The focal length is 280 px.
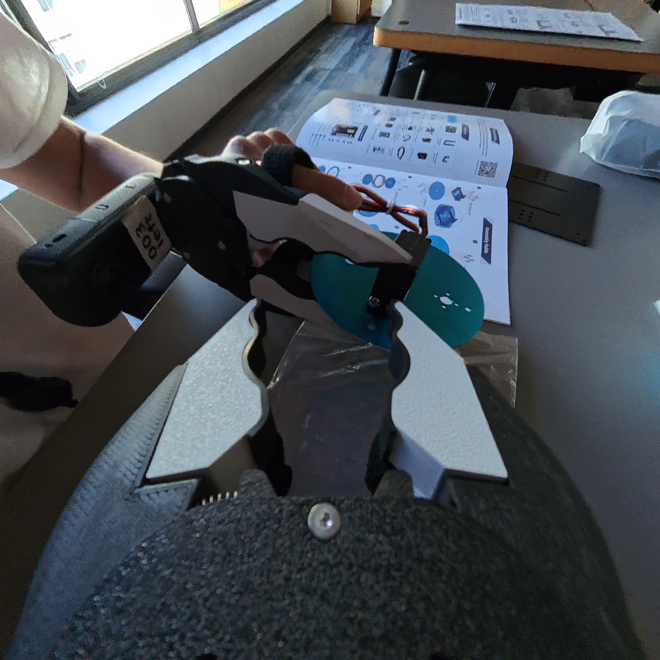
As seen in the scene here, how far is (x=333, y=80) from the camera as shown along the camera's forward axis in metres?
2.438

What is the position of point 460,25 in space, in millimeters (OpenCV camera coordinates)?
(341, -799, 726)

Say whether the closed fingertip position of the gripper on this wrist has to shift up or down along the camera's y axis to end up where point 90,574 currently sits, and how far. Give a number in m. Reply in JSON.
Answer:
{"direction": "down", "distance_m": 0.056}

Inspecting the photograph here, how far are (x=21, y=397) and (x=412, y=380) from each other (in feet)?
0.853

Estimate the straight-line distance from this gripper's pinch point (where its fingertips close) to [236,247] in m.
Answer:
0.077

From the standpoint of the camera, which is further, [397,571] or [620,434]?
[620,434]

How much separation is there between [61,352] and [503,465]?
0.310 m

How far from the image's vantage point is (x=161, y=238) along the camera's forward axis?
0.189m

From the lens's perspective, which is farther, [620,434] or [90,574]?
[620,434]

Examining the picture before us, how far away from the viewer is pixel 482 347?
0.757 ft

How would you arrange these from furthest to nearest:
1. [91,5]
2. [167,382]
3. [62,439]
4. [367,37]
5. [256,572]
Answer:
[367,37]
[91,5]
[62,439]
[167,382]
[256,572]

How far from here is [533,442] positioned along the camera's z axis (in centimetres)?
6.7

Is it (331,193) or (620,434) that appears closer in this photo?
(331,193)

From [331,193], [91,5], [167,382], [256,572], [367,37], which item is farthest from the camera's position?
[367,37]

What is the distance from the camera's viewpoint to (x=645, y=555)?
6.24 inches

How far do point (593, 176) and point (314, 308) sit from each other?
1.441ft

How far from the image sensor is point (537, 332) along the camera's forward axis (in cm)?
23.8

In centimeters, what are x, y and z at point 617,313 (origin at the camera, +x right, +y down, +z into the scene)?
(25.8, -1.5, 24.9)

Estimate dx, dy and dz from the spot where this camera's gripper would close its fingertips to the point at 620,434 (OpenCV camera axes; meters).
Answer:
(0.204, 0.088, 0.041)

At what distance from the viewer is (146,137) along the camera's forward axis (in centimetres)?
154.7

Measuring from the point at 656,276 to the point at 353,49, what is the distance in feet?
12.705

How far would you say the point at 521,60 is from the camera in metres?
0.676

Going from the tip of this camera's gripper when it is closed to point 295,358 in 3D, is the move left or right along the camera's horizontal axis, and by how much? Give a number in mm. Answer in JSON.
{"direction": "left", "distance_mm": 27}

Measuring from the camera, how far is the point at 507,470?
0.061 metres

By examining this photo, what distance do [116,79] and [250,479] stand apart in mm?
2366

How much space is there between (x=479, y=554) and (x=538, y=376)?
0.221 meters

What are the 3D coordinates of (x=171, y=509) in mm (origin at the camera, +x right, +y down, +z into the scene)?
(-31, 36, 55)
